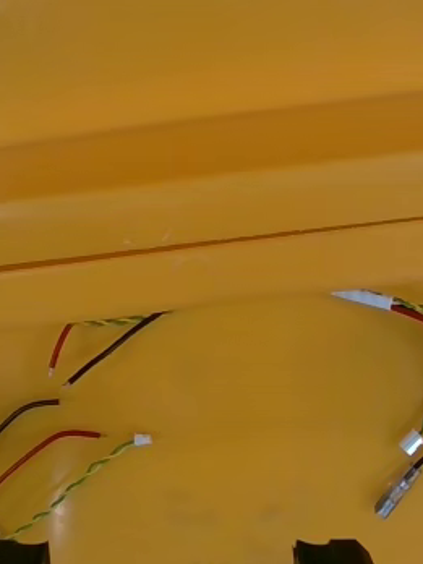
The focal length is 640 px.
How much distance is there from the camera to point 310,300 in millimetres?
221

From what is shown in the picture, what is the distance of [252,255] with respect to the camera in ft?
0.484

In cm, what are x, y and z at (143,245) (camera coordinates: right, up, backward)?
(-1.6, 0.8, -14.7)

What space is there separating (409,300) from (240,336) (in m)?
0.058

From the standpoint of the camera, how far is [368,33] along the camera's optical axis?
19.0cm

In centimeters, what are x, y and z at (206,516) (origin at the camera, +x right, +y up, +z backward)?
(-0.2, -9.0, -25.1)

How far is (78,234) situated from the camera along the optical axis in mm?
146

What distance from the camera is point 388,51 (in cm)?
19.2

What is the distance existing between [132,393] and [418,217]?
12.7 cm

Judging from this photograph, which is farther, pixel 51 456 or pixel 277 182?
pixel 51 456

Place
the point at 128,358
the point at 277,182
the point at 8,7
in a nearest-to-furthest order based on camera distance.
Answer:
the point at 277,182, the point at 8,7, the point at 128,358

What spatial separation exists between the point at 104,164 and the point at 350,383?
0.121 m

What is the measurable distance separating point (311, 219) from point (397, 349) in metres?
0.099

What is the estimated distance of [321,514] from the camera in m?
0.252

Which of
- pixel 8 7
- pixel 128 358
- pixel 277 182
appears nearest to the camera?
pixel 277 182

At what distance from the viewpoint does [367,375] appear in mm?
231

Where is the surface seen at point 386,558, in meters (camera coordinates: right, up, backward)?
(0.068, -0.108, -0.260)

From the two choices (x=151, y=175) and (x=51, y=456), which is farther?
(x=51, y=456)

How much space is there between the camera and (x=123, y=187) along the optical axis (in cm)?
14.4

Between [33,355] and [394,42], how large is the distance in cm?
15.8

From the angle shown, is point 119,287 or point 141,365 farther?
point 141,365

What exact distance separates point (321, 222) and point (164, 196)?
0.118 ft

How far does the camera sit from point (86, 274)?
5.86 inches
